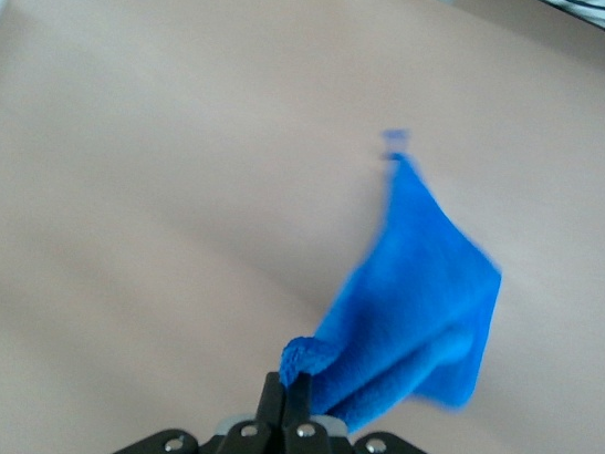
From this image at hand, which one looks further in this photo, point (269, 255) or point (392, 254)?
point (269, 255)

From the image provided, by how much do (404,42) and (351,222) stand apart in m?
0.201

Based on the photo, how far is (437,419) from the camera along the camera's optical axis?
0.412 metres

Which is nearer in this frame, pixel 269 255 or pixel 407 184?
pixel 407 184

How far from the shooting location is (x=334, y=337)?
17.7 cm

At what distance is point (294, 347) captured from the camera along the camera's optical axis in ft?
0.515

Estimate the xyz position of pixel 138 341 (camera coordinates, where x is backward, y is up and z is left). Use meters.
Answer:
(-0.503, -0.135, 0.192)

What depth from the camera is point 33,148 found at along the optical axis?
0.571 meters

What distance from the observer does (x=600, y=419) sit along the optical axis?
1.236 feet

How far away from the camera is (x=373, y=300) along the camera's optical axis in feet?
0.724

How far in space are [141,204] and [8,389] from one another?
0.962 feet

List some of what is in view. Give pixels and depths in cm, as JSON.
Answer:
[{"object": "towel", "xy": [416, 308], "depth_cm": 24.2}]

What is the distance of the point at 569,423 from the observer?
1.255ft

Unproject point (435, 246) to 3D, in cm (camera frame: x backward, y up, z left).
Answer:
(-35.1, -1.6, -11.0)

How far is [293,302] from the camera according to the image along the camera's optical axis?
46.1 centimetres

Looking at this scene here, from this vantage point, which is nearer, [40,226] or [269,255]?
[269,255]

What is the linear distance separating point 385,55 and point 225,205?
242 mm

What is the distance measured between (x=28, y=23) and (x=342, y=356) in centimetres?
65.8
